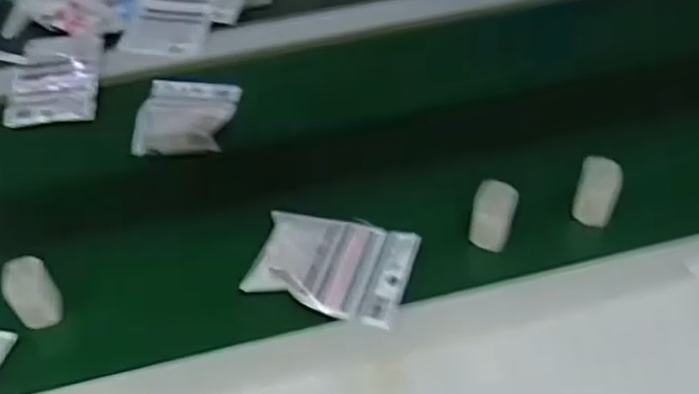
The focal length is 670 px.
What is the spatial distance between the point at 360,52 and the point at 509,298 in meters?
0.440

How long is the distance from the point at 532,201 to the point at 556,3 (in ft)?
0.728

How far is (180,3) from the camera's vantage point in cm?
87.7

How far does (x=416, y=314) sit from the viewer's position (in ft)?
1.755

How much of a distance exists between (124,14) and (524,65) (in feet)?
1.645

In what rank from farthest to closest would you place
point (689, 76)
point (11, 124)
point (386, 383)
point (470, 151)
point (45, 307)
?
point (689, 76) → point (470, 151) → point (11, 124) → point (45, 307) → point (386, 383)

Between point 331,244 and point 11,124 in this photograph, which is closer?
point 331,244

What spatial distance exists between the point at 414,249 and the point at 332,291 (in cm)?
8.3

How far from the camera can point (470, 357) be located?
1.656 feet

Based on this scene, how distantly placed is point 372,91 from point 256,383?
1.547ft

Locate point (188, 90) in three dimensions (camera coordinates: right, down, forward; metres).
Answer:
(-0.189, -0.125, 0.784)

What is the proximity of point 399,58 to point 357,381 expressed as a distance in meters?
0.464

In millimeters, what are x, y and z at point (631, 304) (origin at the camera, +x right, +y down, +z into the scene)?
(207, 79, 499)

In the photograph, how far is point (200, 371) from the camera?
0.487 m

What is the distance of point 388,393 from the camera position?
0.499m

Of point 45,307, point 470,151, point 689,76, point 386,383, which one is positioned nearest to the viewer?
point 386,383

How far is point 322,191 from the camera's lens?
0.886 m

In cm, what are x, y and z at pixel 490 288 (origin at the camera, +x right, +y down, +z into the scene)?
(11.1, 7.2, 53.4)

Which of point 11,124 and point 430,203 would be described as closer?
point 11,124

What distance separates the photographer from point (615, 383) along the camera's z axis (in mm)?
482

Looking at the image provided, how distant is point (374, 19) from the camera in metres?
0.846

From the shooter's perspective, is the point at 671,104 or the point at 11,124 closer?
the point at 11,124

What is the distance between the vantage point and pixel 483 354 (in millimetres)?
503
